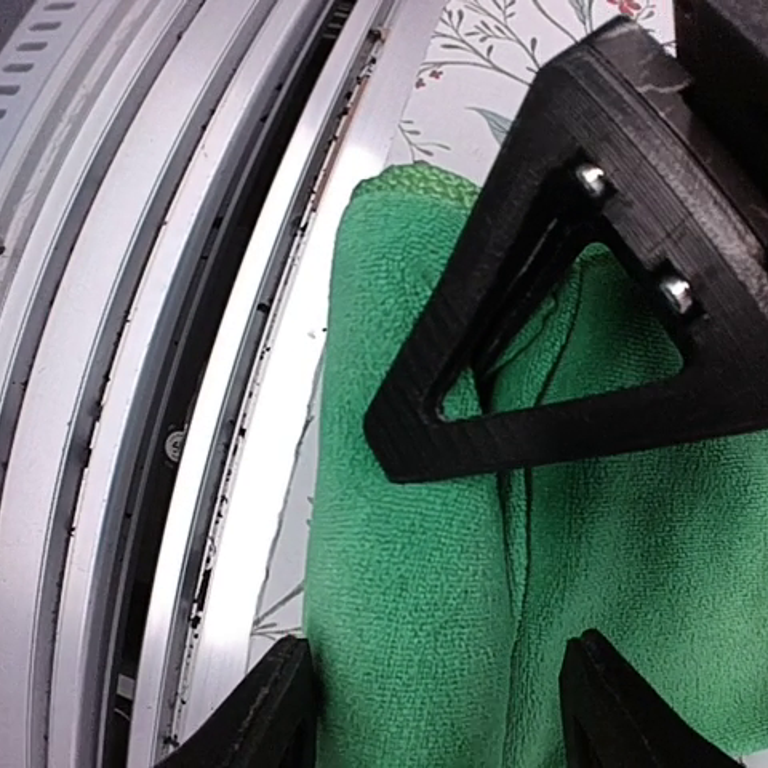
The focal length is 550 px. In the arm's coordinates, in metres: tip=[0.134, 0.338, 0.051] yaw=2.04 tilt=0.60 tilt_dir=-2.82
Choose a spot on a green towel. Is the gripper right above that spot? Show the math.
Green towel: pixel (452, 591)
Where the gripper would land: (438, 658)
Offset right in the image ≈ 0.003 m
Offset up in the image ≈ 0.013 m
Image right, in the arm's axes = (cos(yaw), sin(yaw)) = (cos(2.04), sin(2.04)) = (-0.452, 0.892)
Image up, in the arm's axes = (-sin(yaw), cos(yaw)) = (-0.892, -0.452)
Move = offset right * image right + offset up * image up = 0.003 * (-0.452, 0.892) + 0.013 * (-0.892, -0.452) = (-0.013, -0.003) m
Target = tip + move = (0.134, 0.338) + (-0.013, -0.003) = (0.121, 0.335) m
Distance to move = sqrt((-0.013)^2 + (-0.003)^2) = 0.013 m
Lined up (within 0.02 m)? 0.013 < 0.02, so yes
